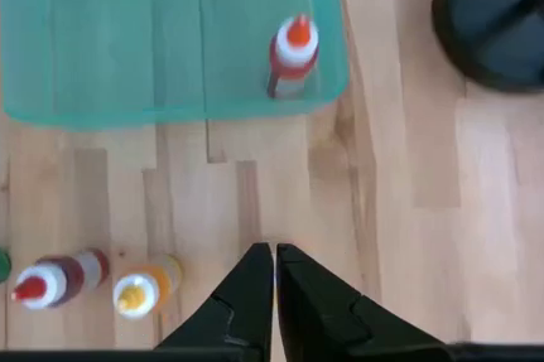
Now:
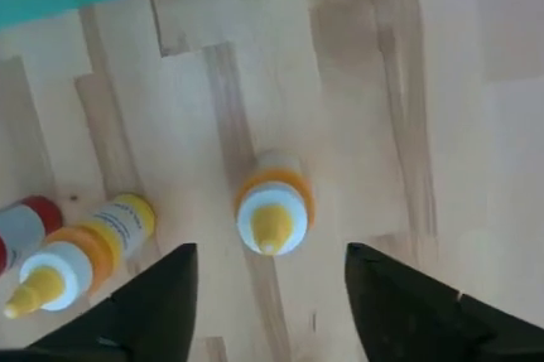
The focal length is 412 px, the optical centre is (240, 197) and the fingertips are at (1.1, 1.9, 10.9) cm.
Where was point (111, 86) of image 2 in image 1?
[168, 178]
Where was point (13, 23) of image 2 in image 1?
[106, 126]
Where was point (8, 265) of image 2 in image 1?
[81, 289]
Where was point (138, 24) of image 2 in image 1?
[194, 140]
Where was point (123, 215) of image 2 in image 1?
[170, 266]
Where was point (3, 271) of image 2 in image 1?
[78, 293]
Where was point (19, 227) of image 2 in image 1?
[89, 266]
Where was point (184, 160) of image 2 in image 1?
[211, 237]
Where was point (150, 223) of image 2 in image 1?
[180, 279]
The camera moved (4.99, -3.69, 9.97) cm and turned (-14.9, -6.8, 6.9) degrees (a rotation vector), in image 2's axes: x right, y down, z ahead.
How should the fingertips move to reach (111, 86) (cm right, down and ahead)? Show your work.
In image 1: (168, 178)
Lens distortion: small
Corrected for the turn = (168, 178) rotated by (14.9, 6.8, -6.9) degrees = (207, 74)
Parallax in x = 207 − 111 = 96 px
Pixels from centre = 207 − 240 = -33 px
Depth = (focal length × move right − pixels from centre × move ahead) / parallax = (412 × 4.99 − (-33) × 9.97) / 96 = (2055.88 − (-329.01)) / 96 = 2384.89 / 96 = 24.8 cm
Right of the camera = (x − centre x) × depth / focal length = (111 − 240) × 24.8 / 412 = -7.8 cm
Down from the camera = (y − centre y) × depth / focal length = (86 − 197) × 24.8 / 412 = -6.7 cm
Offset = (right, down, depth) − fingertips = (-7.8, -6.7, 24.8) − (1.1, 1.9, 10.9) = (-8.9, -8.6, 13.9) cm
Would closing now pinch that exact spot? no
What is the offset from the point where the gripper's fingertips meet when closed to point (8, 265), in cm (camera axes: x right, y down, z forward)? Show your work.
In image 1: (81, 289)
Lens distortion: small
Corrected for the turn = (81, 289) rotated by (14.9, 6.8, -6.9) degrees = (144, 194)
Parallax in x = 144 − 8 = 136 px
Pixels from centre = 144 − 240 = -96 px
Depth = (focal length × move right − pixels from centre × move ahead) / parallax = (412 × 4.99 − (-96) × 9.97) / 136 = (2055.88 − (-957.12)) / 136 = 3013 / 136 = 22.2 cm
Right of the camera ≈ -12.7 cm
Down from the camera ≈ 3.7 cm
Offset = (right, down, depth) − fingertips = (-12.7, 3.7, 22.2) − (1.1, 1.9, 10.9) = (-13.8, 1.8, 11.3) cm
Would closing now pinch that exact spot? no
